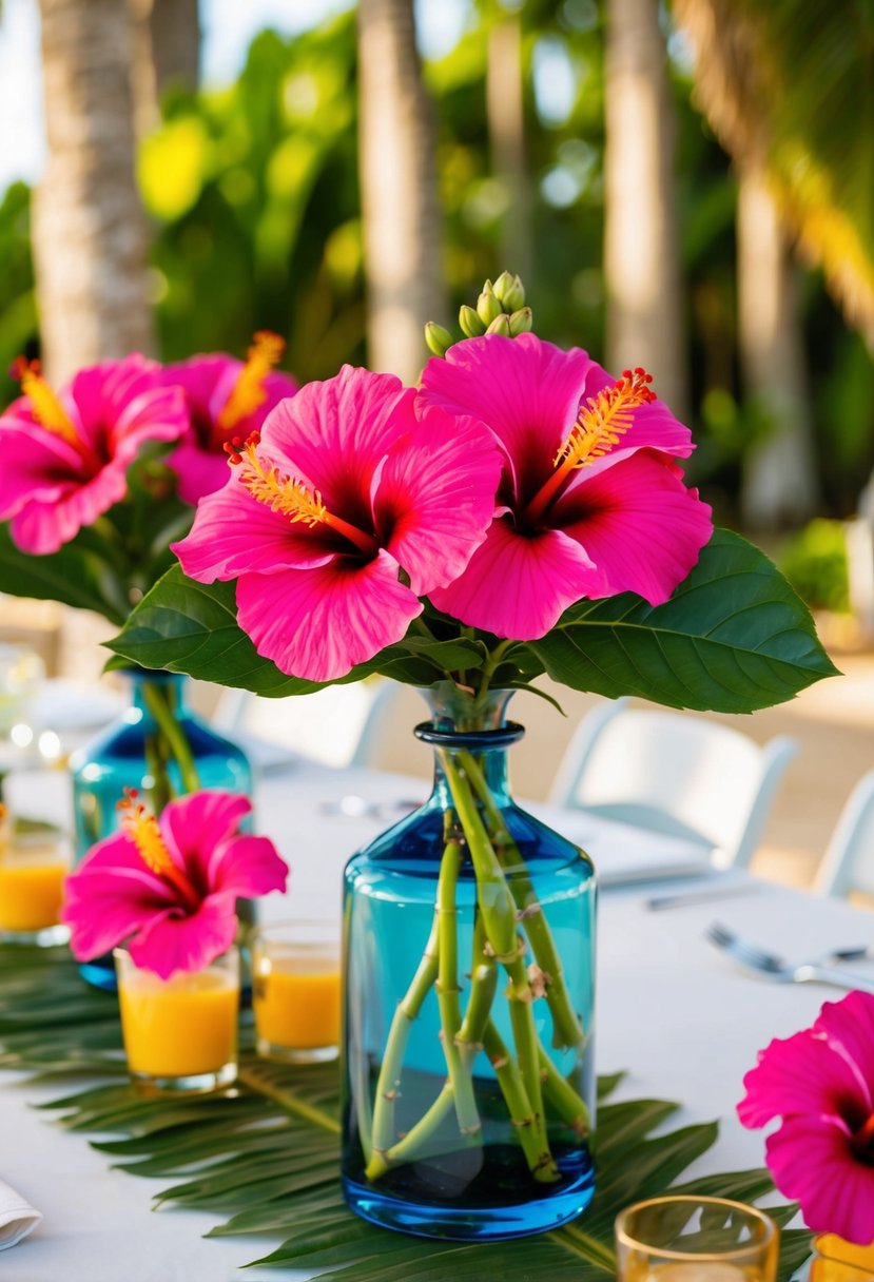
**Question:** Set the gripper width for the glass of orange juice at pixel column 179, row 1025: how wide is it?
**Answer:** 6.3 centimeters

**Question:** What's the depth to the glass of orange juice at pixel column 179, row 1025?
**Answer:** 133.7 centimeters

**Question:** Teleop here, how wide is the blue glass vase at pixel column 469, row 1002 so I can set the jaws?
**Answer:** 11.4 centimeters

**Question:** is the pink hibiscus flower at pixel column 343, row 520 thinner than 30 centimeters across
(Y/N)
**Answer:** Y

**Question:** Estimate the camera's range to the large green leaf at pixel column 235, row 658.
**Answer:** 111.1 centimeters

**Question:** Report the longest visible dimension of the blue glass vase at pixel column 469, row 1002.
**Answer:** 24.7 centimeters

**Question:** Tell me the distance from the viewpoint to the green stem in water at pixel column 501, row 935.
**Answer:** 113.5 centimeters

